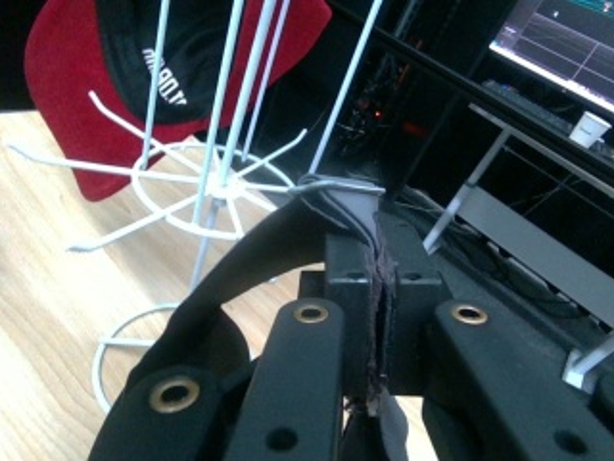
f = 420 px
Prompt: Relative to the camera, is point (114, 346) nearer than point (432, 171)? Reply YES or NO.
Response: YES

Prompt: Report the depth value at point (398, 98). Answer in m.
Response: 2.00m

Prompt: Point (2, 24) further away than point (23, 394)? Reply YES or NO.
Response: YES

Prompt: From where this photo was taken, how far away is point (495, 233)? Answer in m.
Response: 1.60m

